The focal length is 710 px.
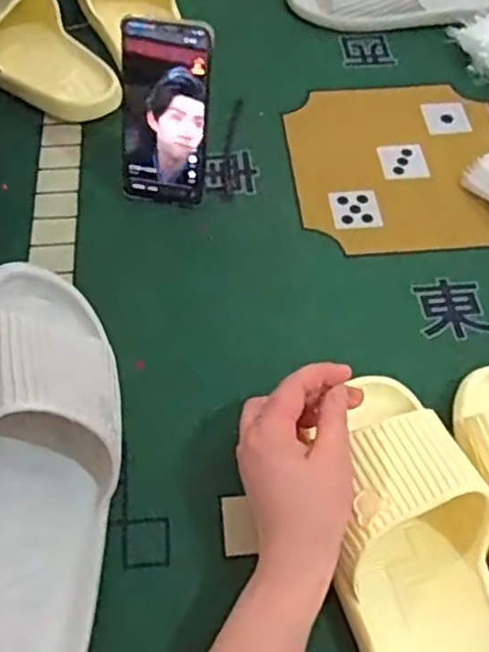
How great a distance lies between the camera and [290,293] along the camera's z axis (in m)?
0.595

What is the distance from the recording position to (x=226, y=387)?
55.2 cm

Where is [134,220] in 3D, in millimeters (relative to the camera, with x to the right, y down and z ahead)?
(-98, -94, 629)

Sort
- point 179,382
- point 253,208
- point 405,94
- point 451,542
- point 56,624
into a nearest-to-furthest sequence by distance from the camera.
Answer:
point 56,624 < point 451,542 < point 179,382 < point 253,208 < point 405,94

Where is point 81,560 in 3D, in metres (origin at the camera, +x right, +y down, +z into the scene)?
(-0.101, 0.144, 0.455)

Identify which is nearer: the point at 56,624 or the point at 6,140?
the point at 56,624

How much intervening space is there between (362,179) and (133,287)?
0.250 meters

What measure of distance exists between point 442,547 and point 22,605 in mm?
258

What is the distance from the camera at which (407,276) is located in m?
0.614

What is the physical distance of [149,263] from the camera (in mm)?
594

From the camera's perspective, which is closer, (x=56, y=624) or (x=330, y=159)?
(x=56, y=624)

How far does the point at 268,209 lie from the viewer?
2.115 ft

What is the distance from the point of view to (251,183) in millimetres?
668

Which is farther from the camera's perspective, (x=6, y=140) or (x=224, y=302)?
(x=6, y=140)

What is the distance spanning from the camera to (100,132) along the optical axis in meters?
0.709

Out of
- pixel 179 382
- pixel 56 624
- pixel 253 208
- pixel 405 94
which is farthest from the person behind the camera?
pixel 405 94

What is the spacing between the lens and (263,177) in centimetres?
67.4

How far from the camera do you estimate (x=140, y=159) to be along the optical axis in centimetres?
63.4

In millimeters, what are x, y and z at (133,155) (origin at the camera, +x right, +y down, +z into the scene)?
(-101, -154, 633)

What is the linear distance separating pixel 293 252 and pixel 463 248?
150mm

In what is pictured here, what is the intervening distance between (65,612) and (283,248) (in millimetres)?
331

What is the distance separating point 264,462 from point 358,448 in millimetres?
71

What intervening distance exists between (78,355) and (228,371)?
0.401ft
